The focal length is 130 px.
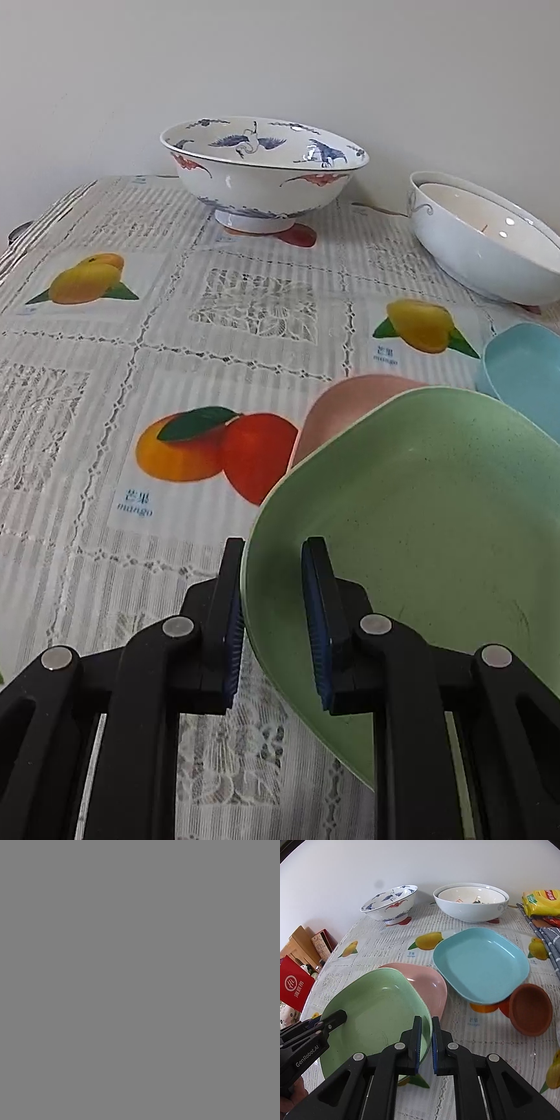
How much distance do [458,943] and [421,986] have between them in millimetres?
110

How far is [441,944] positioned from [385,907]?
0.18 meters

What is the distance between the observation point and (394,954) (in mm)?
279

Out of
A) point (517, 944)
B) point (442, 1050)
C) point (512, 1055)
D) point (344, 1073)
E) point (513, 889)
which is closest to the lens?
point (344, 1073)

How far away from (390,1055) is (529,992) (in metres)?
0.18

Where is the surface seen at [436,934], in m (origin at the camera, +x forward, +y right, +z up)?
(0.272, 0.035, 0.098)

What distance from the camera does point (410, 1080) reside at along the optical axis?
135mm

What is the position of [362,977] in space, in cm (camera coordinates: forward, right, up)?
(17.2, -8.0, 0.4)

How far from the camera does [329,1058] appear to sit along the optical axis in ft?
0.38

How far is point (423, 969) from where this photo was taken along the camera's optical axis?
0.19 metres

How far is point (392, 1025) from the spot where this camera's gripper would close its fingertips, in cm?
4.5

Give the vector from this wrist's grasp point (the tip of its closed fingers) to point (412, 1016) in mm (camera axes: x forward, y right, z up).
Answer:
(17, -15, 3)

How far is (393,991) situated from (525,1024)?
0.582ft

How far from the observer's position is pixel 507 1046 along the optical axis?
0.13m

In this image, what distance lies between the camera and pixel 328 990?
0.914 feet

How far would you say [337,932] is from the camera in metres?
0.60

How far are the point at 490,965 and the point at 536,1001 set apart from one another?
0.325ft

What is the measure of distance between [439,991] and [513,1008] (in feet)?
0.33

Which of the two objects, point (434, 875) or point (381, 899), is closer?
point (434, 875)

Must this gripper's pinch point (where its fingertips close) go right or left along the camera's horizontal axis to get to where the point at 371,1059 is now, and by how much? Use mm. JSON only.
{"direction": "left", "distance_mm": 38}

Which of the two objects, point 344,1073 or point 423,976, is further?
point 423,976

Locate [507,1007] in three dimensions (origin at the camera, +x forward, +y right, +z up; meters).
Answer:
(0.158, 0.125, -0.039)

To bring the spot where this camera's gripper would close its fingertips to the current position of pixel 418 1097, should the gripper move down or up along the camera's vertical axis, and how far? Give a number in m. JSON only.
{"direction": "down", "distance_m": 0.104}

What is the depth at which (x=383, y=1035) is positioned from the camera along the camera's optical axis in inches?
5.65

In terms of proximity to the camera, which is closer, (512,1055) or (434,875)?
(512,1055)

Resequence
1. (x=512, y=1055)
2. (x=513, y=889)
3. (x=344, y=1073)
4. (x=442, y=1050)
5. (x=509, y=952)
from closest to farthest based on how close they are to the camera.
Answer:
(x=344, y=1073) < (x=442, y=1050) < (x=512, y=1055) < (x=509, y=952) < (x=513, y=889)

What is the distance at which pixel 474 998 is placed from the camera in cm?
17.6
